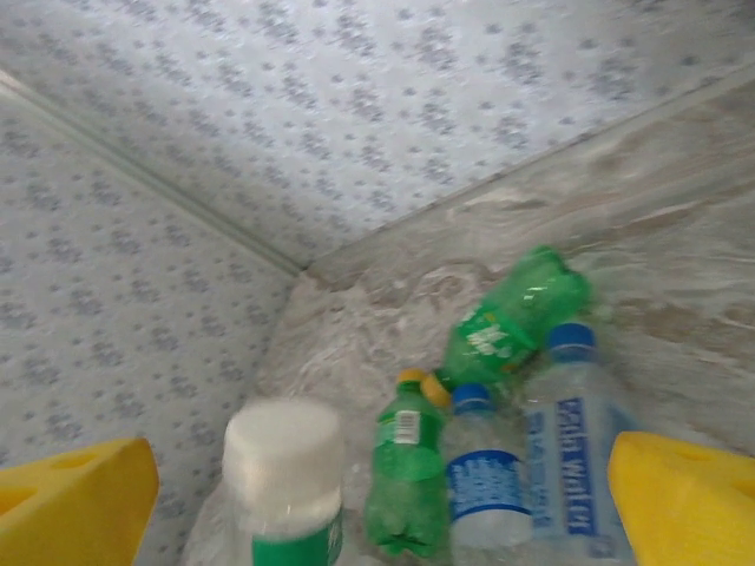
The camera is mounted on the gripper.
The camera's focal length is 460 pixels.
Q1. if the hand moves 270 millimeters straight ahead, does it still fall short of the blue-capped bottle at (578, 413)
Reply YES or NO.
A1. NO

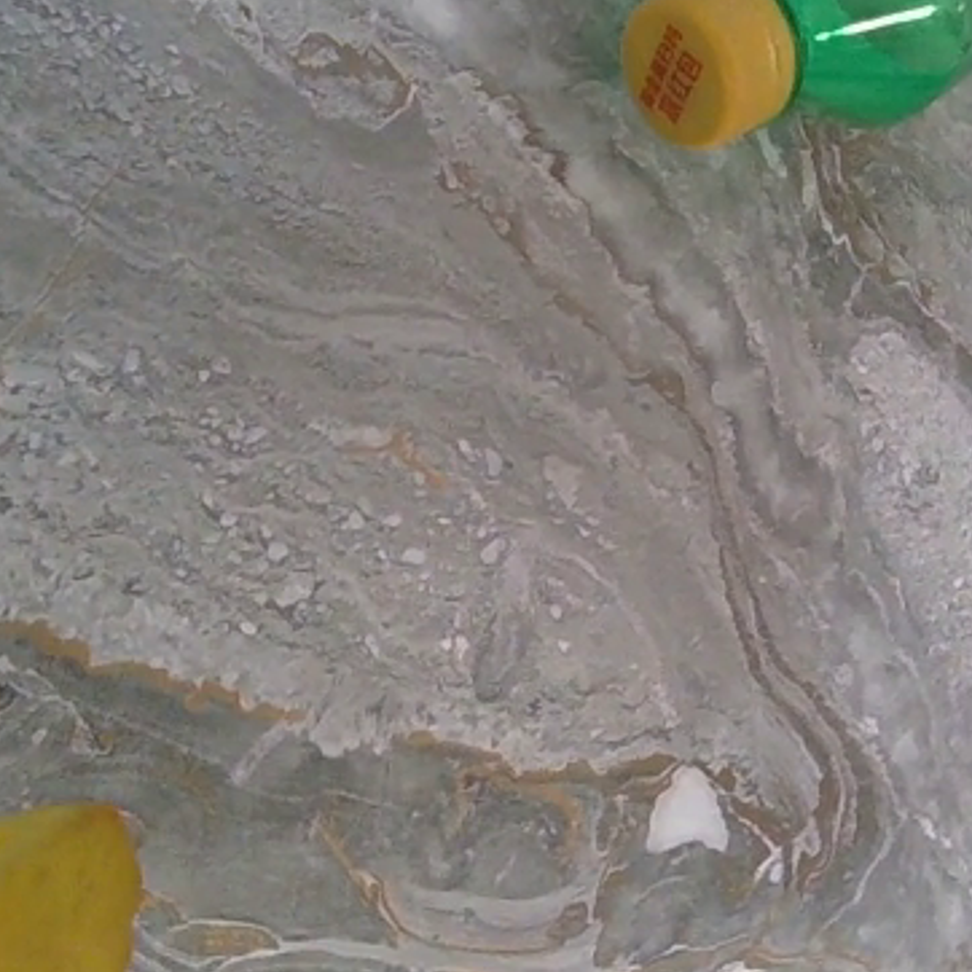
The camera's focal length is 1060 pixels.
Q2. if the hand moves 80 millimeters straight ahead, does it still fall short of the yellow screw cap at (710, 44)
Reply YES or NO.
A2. YES

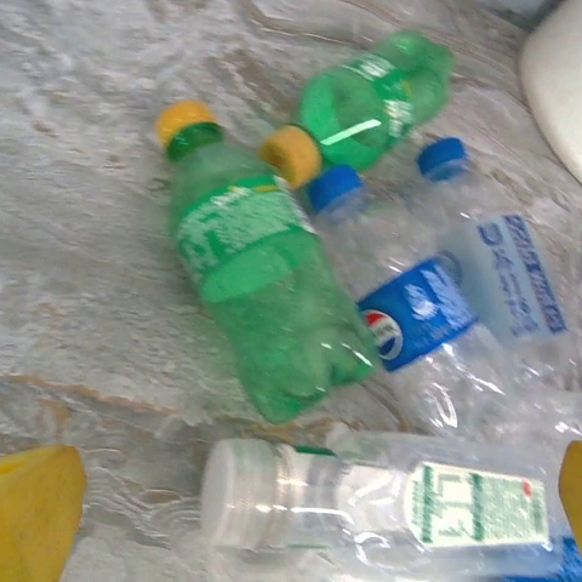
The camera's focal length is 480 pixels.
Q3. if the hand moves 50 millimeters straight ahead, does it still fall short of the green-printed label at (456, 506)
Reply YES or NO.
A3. YES

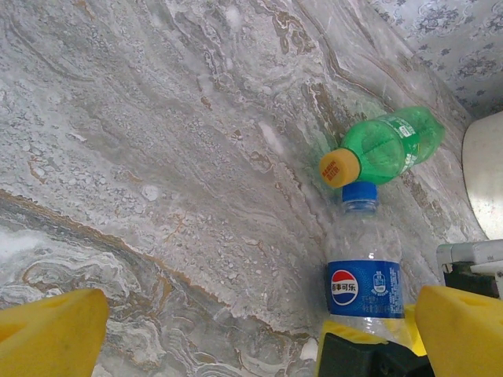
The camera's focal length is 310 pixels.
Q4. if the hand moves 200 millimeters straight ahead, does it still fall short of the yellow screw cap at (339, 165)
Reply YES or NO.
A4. NO

